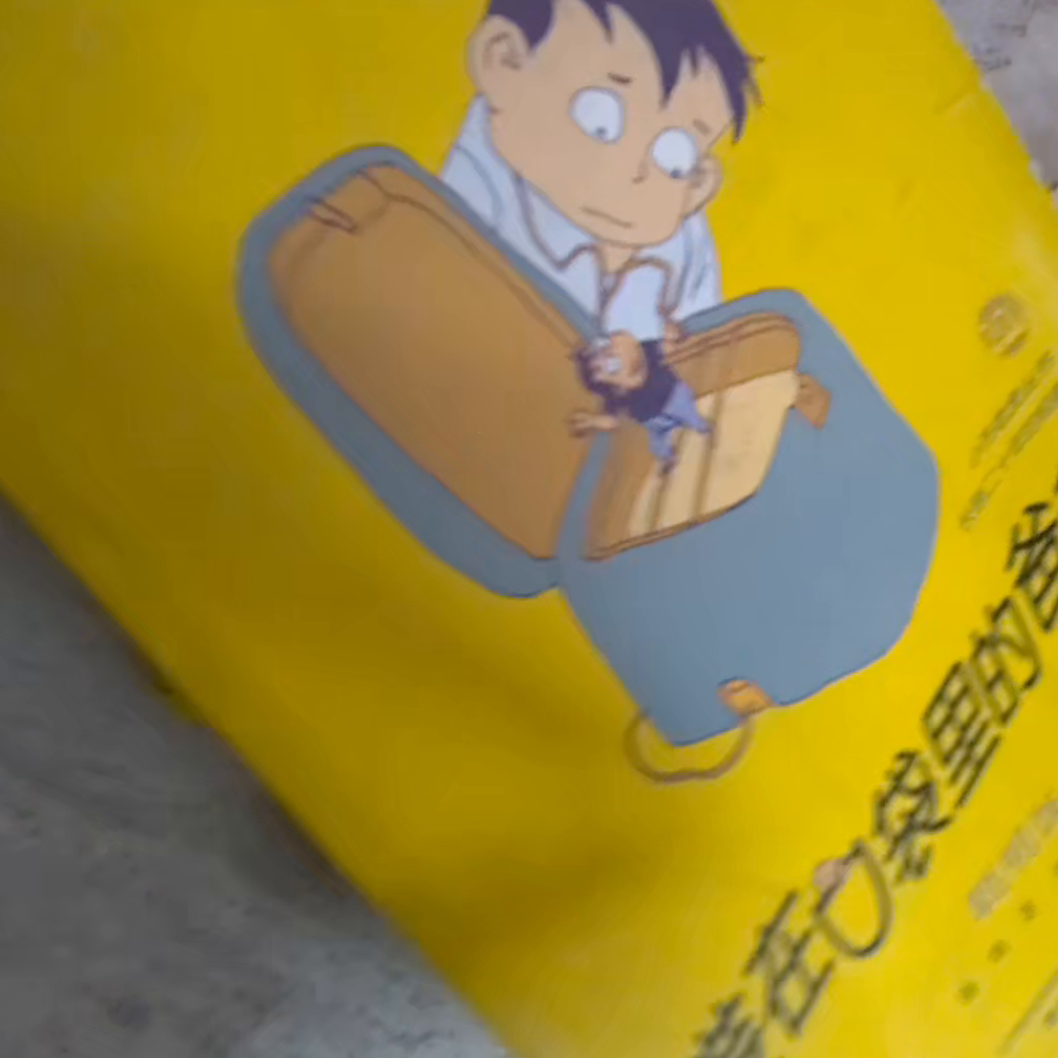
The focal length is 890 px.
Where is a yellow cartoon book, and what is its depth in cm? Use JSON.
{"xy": [466, 263], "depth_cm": 11.2}
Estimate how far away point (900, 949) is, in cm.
13.6
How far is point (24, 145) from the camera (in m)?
0.094
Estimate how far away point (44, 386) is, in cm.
9.4
